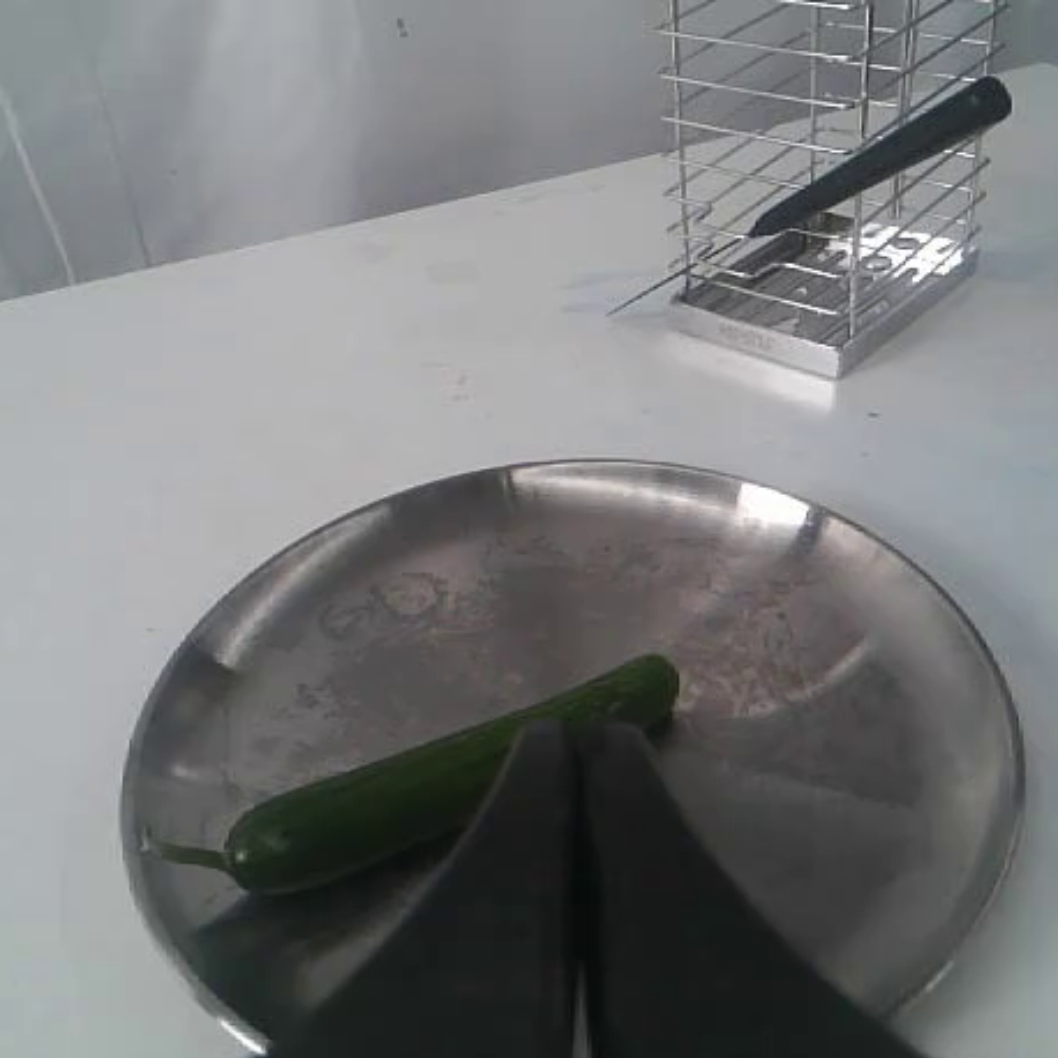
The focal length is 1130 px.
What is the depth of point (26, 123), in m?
0.63
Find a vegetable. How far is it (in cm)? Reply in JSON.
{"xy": [333, 825], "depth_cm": 29.7}
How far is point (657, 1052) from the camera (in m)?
0.06
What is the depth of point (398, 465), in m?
0.48
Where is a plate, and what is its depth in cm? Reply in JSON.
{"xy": [842, 744], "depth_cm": 33.0}
